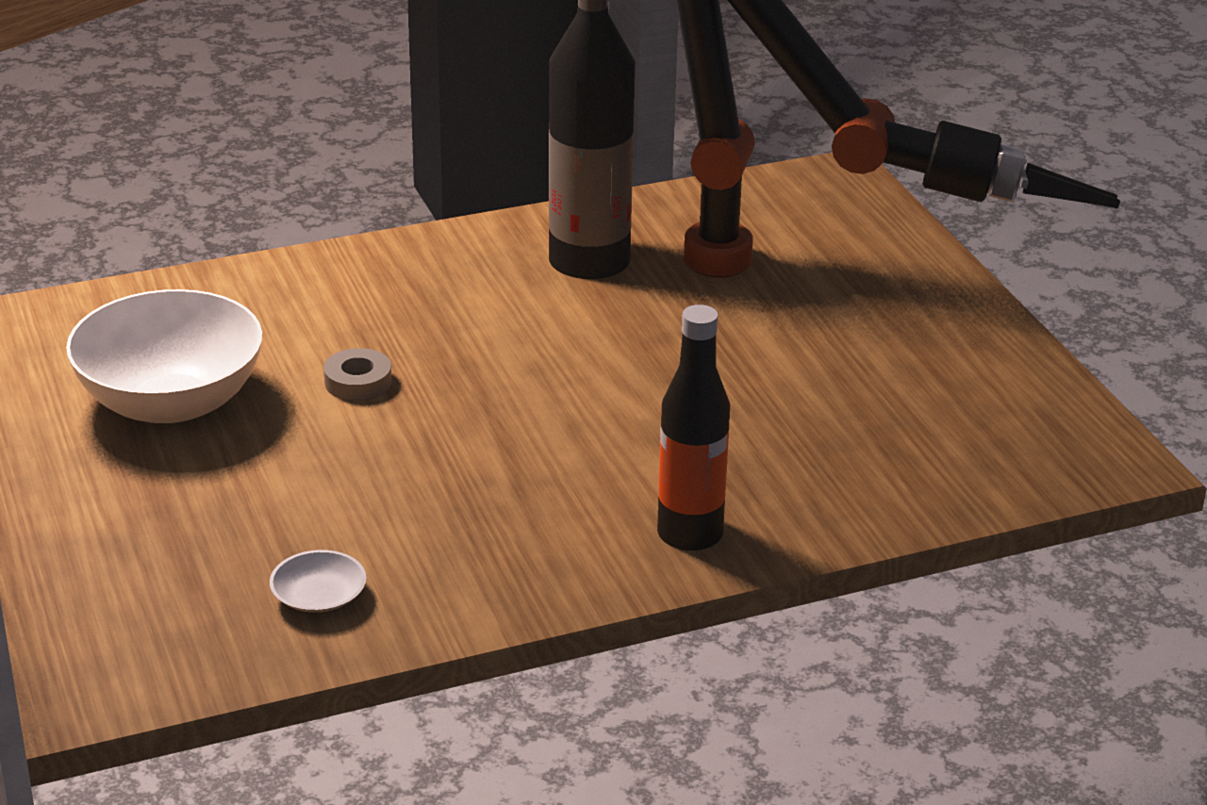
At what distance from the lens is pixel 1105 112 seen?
488.3 cm

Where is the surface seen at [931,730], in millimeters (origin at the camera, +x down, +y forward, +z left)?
(459, 3290, -459)

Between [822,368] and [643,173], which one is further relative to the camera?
[643,173]

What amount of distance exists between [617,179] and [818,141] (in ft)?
7.783

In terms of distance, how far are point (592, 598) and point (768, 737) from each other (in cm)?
128.2

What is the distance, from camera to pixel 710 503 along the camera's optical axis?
2.082 metres

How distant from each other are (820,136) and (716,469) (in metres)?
2.798

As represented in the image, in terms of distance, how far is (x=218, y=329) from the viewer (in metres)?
2.332

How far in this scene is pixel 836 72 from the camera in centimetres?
236.1

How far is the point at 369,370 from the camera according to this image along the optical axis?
7.648 feet

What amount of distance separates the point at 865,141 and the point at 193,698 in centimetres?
89.4

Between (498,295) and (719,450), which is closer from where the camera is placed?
(719,450)

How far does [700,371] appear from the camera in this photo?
201.6 centimetres

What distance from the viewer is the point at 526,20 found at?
4247mm

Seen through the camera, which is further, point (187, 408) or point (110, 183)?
point (110, 183)

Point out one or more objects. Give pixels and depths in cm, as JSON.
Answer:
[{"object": "bottle", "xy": [694, 440], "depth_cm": 203.9}]

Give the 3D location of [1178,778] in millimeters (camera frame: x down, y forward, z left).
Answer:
(515, 3217, -787)

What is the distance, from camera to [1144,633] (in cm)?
347.3
